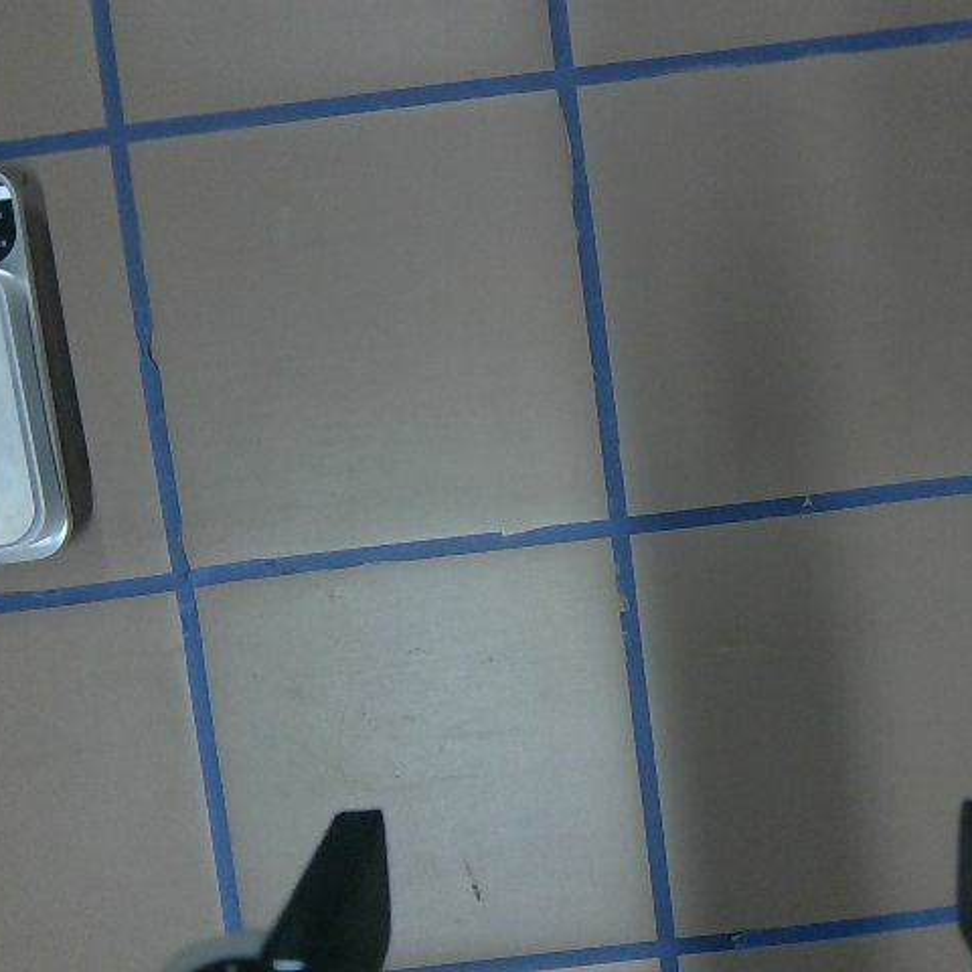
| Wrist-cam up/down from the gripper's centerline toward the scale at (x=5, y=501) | up |
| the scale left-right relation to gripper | left |
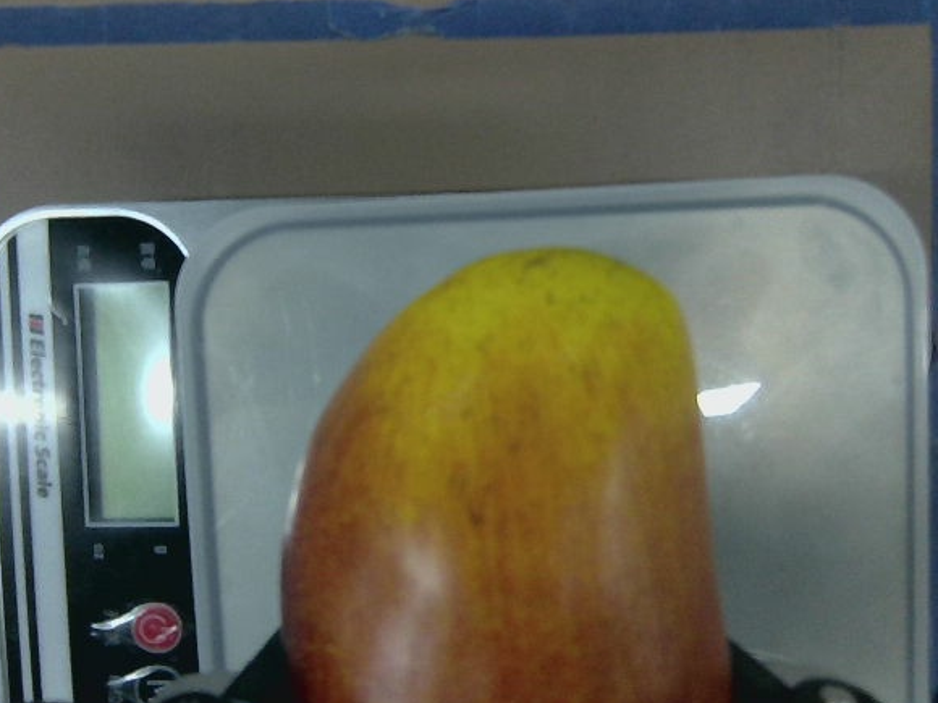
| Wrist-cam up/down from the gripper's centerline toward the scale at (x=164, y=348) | up |
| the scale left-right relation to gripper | left |
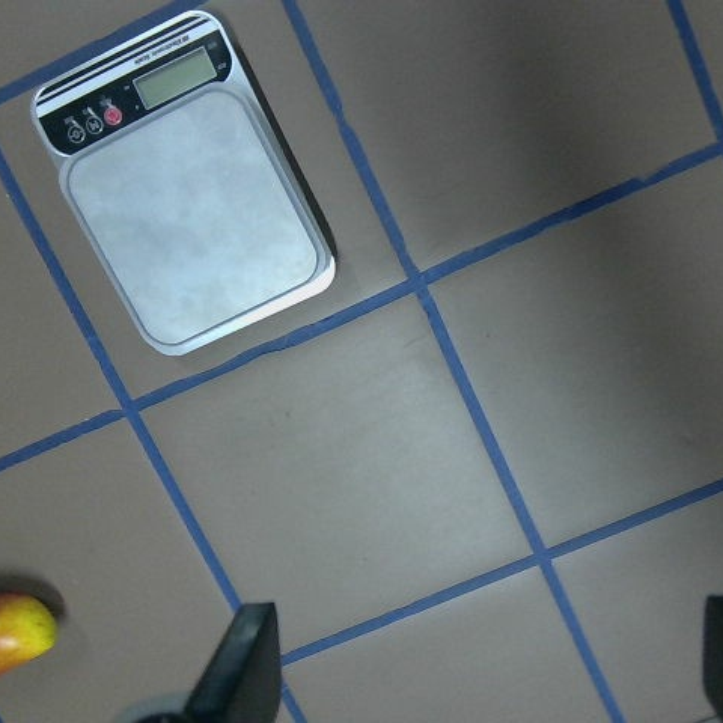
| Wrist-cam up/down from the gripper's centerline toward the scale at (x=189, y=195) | up |
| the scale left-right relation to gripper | left |
